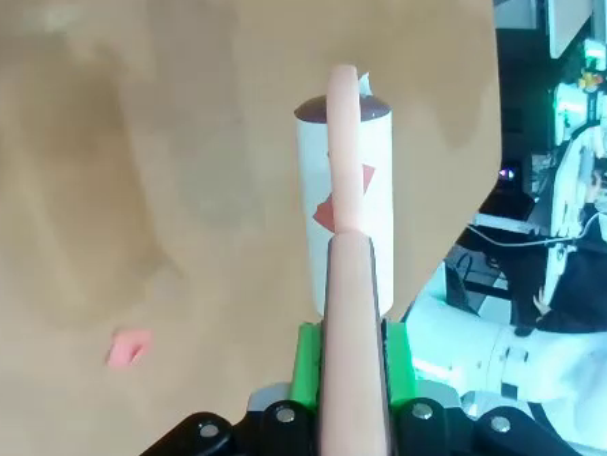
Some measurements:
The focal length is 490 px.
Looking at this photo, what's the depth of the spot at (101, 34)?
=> 20.8 centimeters
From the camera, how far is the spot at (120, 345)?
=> 24.9 centimeters
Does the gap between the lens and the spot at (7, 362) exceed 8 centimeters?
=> yes
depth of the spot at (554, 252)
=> 169.2 centimeters
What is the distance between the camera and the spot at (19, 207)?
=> 19.4 centimeters
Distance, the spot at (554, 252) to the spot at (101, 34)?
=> 182.0 centimeters
